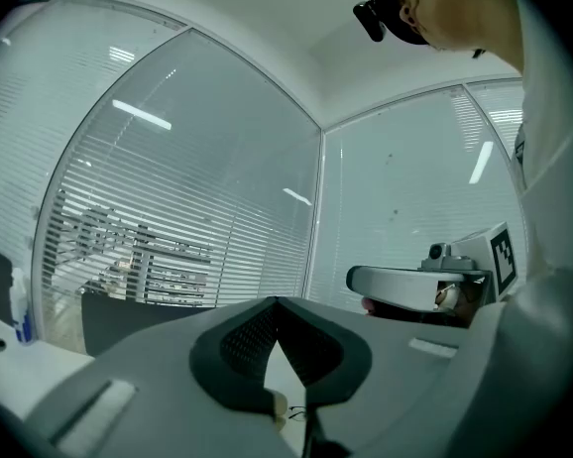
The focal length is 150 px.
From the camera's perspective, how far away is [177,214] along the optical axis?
1.400 feet

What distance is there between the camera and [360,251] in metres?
0.740

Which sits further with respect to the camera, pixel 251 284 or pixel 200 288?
pixel 251 284

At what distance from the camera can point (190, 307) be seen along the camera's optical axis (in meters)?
0.417

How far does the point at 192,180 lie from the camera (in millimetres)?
461

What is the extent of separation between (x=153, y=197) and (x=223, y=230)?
0.274 m

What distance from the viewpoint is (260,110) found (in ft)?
2.203

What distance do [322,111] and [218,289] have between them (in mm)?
1557

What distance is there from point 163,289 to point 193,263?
0.139 metres

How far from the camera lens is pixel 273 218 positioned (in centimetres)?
72.9

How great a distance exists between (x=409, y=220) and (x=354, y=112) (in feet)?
2.852

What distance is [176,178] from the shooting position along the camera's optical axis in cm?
41.9

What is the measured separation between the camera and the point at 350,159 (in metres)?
0.888

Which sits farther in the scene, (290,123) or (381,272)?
(290,123)

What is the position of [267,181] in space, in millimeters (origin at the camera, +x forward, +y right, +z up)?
(706, -93, 231)

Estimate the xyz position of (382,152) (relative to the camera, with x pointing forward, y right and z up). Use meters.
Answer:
(0.740, 0.561, 0.442)

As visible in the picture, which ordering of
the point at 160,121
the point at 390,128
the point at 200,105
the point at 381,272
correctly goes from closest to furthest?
the point at 381,272
the point at 160,121
the point at 200,105
the point at 390,128

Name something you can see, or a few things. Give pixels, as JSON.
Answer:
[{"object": "glasses", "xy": [296, 411]}]
